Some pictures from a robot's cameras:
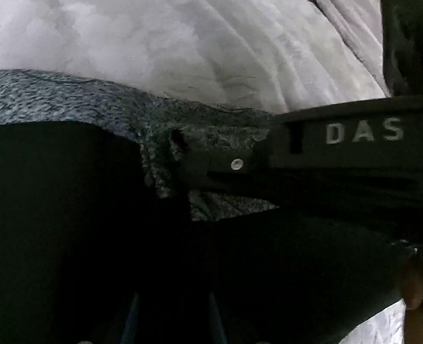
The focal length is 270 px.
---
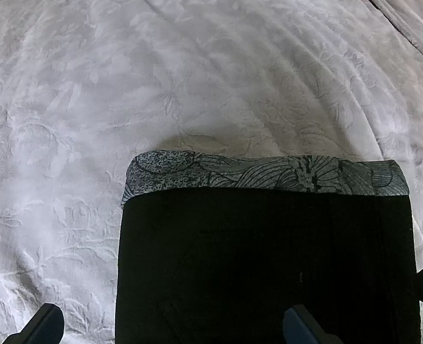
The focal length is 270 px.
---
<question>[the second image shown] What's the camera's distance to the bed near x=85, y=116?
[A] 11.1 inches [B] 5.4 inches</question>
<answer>A</answer>
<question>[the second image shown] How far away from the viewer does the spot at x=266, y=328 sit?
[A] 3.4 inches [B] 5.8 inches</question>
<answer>B</answer>
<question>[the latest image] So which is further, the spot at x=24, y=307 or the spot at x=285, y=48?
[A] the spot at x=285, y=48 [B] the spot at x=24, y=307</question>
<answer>A</answer>
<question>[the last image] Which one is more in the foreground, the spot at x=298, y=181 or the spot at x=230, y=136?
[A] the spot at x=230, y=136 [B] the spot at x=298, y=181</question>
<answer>B</answer>
